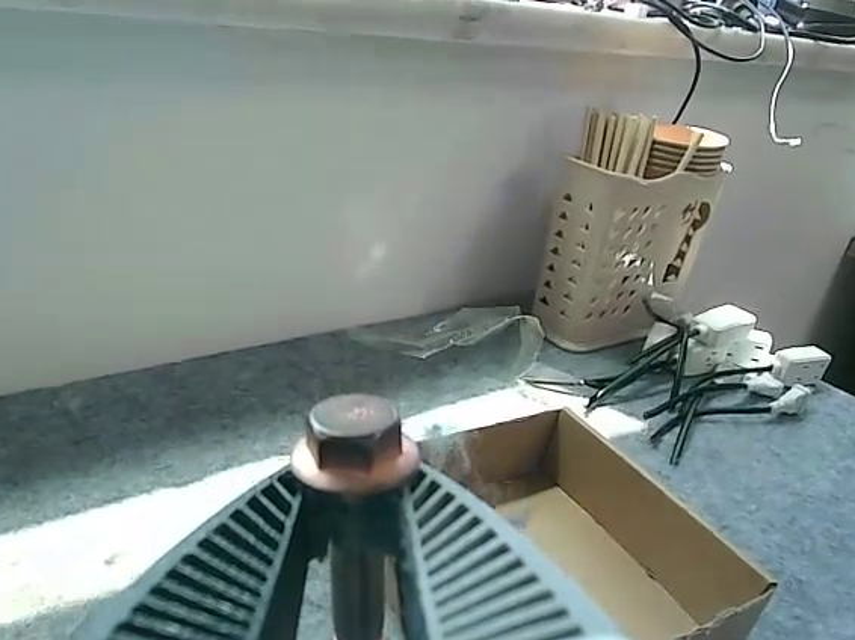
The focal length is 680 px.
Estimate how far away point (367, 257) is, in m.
0.571
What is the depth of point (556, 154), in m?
0.636
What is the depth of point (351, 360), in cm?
56.1
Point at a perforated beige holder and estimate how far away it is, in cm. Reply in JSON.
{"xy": [624, 233], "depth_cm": 57.1}
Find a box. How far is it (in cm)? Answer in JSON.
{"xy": [671, 581], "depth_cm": 36.5}
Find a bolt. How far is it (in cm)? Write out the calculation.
Location: (352, 429)
Edges: (307, 432), (401, 432)
Size in pixels = 401 − 307 = 94 px
Real size ≈ 1.6 cm
Depth = focal length × real size / size in pixels = 680 × 1.6 / 94 = 11.6 cm
